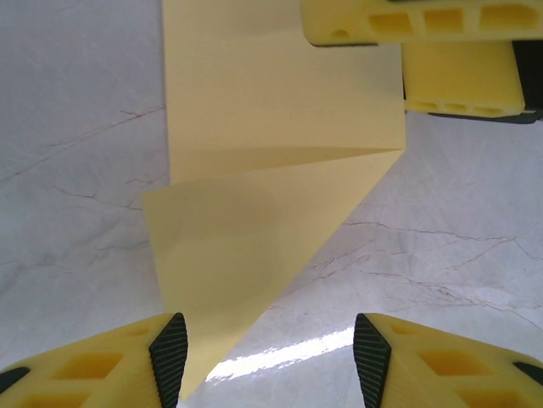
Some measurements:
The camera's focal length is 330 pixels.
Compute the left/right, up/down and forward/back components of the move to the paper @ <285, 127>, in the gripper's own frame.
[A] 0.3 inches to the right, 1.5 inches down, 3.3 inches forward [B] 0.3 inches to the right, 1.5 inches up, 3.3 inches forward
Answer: [B]
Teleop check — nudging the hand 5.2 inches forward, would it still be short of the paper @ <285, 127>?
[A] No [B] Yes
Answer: [A]
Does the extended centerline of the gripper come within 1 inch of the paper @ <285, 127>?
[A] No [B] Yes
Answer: [A]
